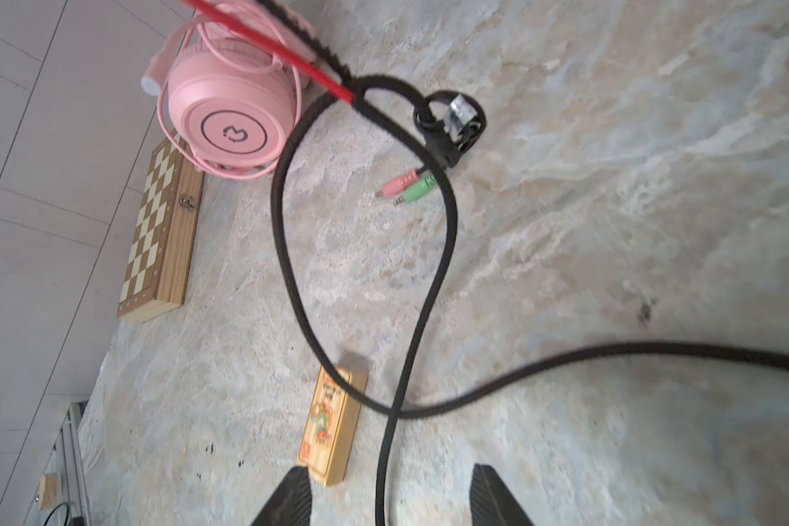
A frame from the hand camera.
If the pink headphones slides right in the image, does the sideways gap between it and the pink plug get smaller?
yes

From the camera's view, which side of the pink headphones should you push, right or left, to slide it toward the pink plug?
left

